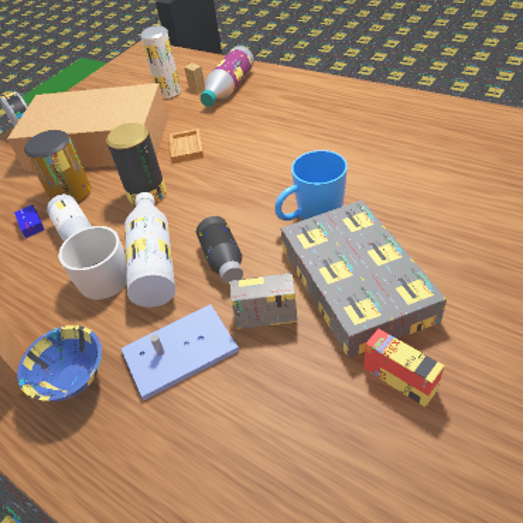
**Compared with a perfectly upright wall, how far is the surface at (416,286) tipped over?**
90°.

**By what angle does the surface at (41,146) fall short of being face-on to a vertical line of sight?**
1°.

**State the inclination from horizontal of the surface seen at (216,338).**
0°.

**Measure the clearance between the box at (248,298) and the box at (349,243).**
23 millimeters.

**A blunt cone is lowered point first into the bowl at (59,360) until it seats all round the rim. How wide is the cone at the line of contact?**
92 millimeters.

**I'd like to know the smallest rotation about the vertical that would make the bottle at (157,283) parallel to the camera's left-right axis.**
78°.

